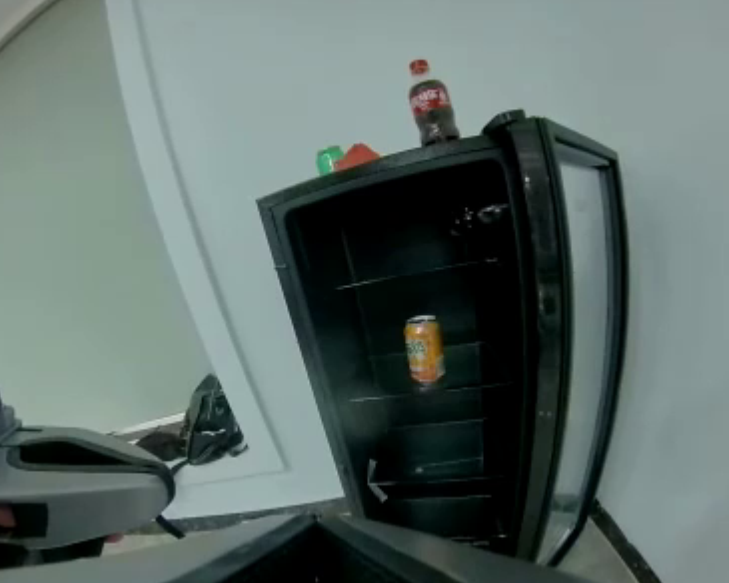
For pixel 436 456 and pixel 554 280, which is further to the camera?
pixel 436 456

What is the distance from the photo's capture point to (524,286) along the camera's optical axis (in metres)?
0.415

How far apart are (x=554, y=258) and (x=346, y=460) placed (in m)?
0.476

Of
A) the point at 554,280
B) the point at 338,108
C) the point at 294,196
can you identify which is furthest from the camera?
the point at 338,108

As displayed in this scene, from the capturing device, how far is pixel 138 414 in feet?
2.832

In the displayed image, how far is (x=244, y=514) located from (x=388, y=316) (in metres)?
0.962

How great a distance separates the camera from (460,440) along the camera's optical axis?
769 mm

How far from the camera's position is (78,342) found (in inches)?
31.56

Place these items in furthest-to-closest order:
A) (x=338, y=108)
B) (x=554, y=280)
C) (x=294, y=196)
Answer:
(x=338, y=108) → (x=294, y=196) → (x=554, y=280)

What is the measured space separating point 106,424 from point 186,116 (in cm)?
114.7

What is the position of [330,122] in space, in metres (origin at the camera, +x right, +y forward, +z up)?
(-0.070, 0.691, 0.396)

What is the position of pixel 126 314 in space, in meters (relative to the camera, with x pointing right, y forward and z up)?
(-0.741, 0.786, -0.036)

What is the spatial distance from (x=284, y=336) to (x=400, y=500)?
1.716 ft

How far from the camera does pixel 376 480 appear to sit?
576 mm

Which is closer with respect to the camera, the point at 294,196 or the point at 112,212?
the point at 294,196

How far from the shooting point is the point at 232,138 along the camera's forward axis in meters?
0.713

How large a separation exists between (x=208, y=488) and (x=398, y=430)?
0.801 meters

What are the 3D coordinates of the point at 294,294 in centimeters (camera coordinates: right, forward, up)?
(-10.8, 46.8, -0.3)

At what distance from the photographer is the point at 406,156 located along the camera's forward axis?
0.411 m

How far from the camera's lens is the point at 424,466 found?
0.789 metres

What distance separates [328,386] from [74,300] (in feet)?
3.180

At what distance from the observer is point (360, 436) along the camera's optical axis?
0.570 metres
